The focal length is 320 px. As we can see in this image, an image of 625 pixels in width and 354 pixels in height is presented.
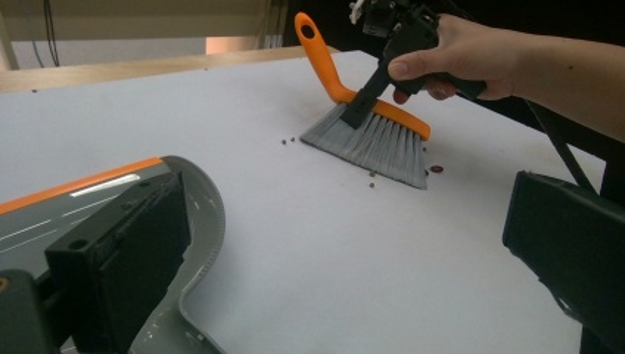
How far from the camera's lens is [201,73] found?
0.454 m

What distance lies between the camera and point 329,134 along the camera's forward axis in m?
0.361

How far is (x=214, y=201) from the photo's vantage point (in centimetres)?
21.8

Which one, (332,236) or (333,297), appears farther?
(332,236)

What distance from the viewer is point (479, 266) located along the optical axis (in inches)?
10.35

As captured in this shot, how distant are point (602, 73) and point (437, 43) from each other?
0.144 metres

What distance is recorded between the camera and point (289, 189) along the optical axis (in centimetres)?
28.8

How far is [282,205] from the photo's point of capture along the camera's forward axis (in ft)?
0.885

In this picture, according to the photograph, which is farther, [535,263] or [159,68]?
[159,68]

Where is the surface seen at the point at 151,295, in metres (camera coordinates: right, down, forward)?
(-0.036, 0.026, 0.070)

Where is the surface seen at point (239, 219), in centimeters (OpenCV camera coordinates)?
(-5.6, 3.2, 24.7)

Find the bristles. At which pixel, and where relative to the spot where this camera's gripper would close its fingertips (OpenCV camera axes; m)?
[372, 143], offset (0.057, -0.039, 0.247)

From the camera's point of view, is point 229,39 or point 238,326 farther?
point 229,39

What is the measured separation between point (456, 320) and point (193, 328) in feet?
0.551

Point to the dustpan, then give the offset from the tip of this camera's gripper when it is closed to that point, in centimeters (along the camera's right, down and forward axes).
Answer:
[201, 207], offset (-8.8, 1.9, 11.2)

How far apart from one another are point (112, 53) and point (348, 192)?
155.5cm

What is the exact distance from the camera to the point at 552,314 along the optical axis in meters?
0.237

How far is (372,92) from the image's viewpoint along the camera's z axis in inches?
13.22

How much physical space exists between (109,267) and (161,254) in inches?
0.64
